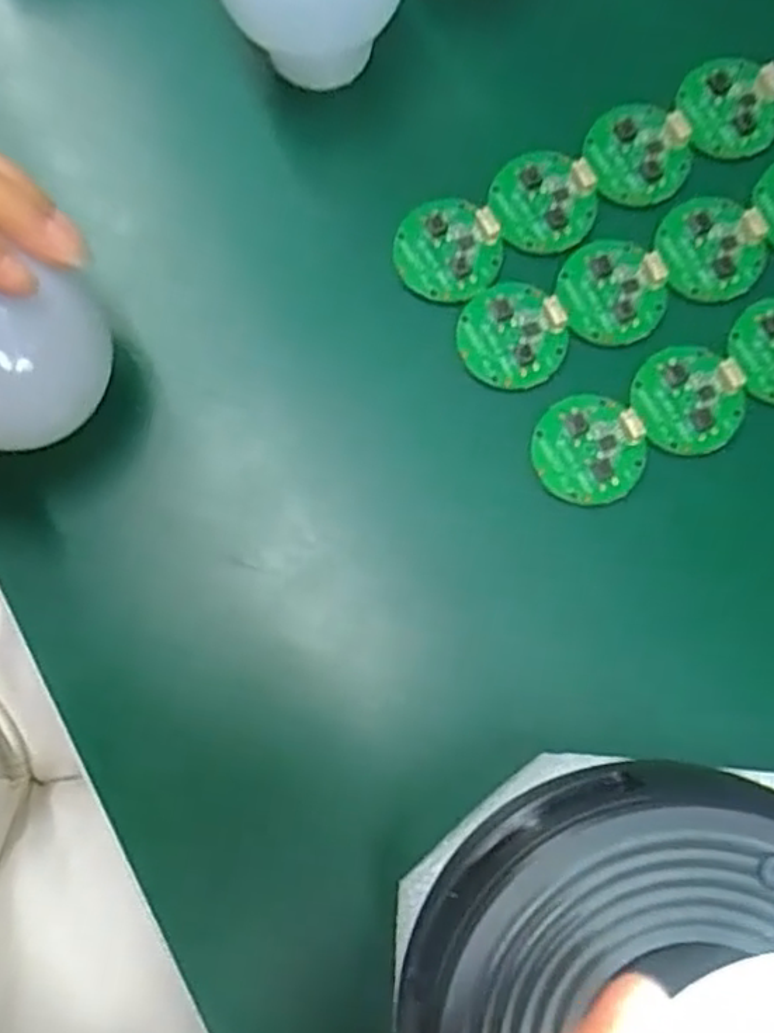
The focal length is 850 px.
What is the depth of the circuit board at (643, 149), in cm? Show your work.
Endpoints: (582, 154), (691, 154)
Actual size ≈ 3.6 cm
Size in pixels = 691 − 582 = 109 px
Depth = focal length × actual size / size in pixels = 850 × 3.6 / 109 = 28.1 cm
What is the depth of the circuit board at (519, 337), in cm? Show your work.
Endpoints: (454, 337), (569, 337)
Actual size ≈ 3.7 cm
Size in pixels = 569 − 454 = 115 px
Depth = focal length × actual size / size in pixels = 850 × 3.7 / 115 = 27.3 cm
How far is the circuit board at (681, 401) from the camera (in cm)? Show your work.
Endpoints: (629, 401), (746, 401)
Actual size ≈ 3.7 cm
Size in pixels = 746 − 629 = 117 px
Depth = focal length × actual size / size in pixels = 850 × 3.7 / 117 = 26.9 cm
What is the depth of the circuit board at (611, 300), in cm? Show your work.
Endpoints: (554, 295), (668, 295)
Actual size ≈ 3.7 cm
Size in pixels = 668 − 554 = 114 px
Depth = focal length × actual size / size in pixels = 850 × 3.7 / 114 = 27.6 cm
